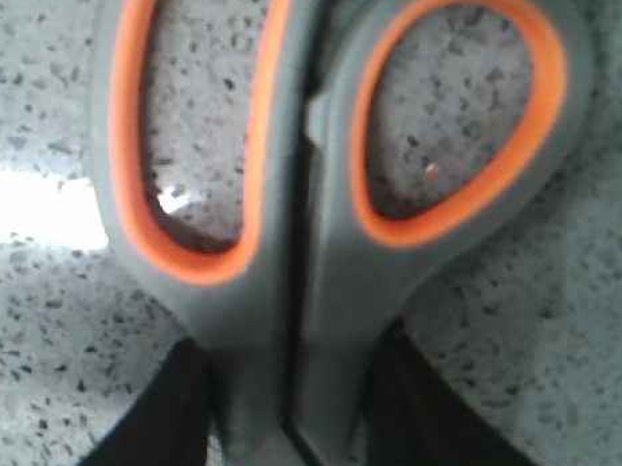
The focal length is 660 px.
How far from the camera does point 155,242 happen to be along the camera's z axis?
11.1cm

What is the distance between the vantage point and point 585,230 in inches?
4.83

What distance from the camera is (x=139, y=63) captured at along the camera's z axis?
0.355 feet

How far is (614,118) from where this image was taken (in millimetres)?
118

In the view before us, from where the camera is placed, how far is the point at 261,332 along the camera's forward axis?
0.377ft

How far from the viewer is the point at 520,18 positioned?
0.108 meters

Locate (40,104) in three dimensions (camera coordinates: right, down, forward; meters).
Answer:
(-0.047, -0.022, 0.113)

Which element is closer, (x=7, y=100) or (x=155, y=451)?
(x=155, y=451)

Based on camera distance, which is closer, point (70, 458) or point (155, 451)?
point (155, 451)

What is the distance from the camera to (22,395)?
127 millimetres

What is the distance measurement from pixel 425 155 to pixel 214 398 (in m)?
0.055

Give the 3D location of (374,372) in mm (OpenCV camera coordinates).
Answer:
(10, 23, 109)

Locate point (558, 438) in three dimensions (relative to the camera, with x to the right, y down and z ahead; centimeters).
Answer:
(4.8, 4.0, 13.3)

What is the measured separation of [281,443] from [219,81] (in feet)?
0.220

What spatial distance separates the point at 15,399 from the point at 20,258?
0.028 m

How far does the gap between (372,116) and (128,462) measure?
0.226 feet

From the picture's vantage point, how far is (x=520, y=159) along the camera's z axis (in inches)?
4.40

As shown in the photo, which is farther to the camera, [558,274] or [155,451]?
[558,274]

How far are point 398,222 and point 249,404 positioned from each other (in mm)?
42

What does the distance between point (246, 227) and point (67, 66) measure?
42mm

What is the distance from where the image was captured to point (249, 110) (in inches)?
4.47
